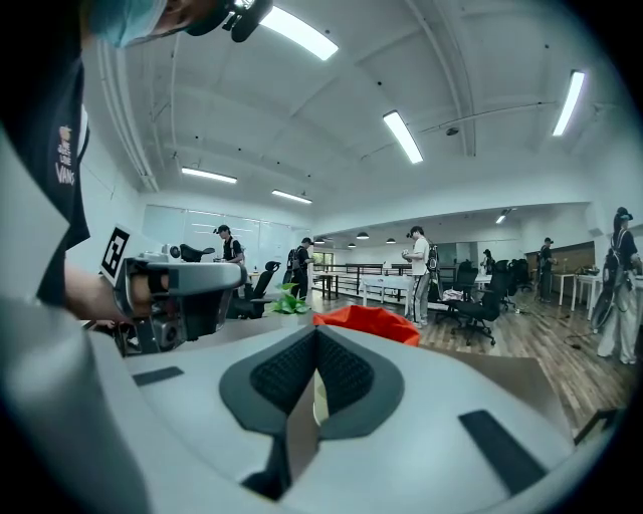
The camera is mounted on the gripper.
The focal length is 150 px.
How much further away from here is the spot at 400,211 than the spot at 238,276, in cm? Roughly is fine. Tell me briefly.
Around 339cm, I think.
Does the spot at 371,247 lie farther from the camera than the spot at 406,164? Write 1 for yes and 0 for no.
1
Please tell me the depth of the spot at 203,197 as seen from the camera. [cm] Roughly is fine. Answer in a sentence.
The camera is 354cm from the spot at 203,197.
